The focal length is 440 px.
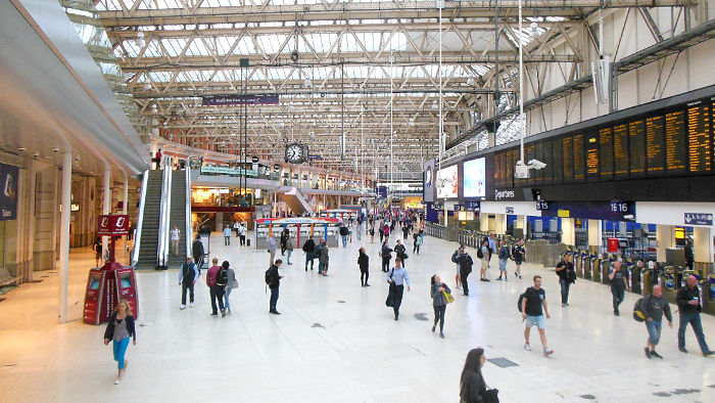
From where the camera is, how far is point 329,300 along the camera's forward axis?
10836mm

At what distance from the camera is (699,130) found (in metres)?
9.29

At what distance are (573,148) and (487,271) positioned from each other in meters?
5.07

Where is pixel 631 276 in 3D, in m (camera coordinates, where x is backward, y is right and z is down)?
(-12.00, 7.48, 2.05)

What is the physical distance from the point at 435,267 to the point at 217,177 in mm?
22136

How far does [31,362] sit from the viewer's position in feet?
21.8

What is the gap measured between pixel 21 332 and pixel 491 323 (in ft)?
29.4

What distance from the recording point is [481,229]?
27172 mm

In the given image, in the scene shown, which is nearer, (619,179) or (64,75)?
(64,75)

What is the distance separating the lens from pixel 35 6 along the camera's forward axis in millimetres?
3600

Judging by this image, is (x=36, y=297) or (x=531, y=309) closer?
(x=531, y=309)

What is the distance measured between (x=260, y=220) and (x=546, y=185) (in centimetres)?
1398

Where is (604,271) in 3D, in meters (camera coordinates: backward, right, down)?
(-13.23, 7.41, 2.10)

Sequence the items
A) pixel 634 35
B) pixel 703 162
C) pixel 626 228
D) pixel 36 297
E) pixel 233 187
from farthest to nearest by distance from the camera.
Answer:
pixel 233 187
pixel 626 228
pixel 634 35
pixel 36 297
pixel 703 162

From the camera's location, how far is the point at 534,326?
843 centimetres

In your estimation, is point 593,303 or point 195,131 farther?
point 195,131

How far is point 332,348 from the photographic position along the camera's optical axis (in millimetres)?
7152

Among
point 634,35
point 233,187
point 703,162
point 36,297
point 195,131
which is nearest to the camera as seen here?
point 703,162

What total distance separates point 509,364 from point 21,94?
745 cm

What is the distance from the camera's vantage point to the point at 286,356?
677cm

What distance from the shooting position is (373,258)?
19641 mm

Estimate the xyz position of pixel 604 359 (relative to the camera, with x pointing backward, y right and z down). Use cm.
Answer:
(-666, 373, 239)

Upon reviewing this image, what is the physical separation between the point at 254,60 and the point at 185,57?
5.88 metres
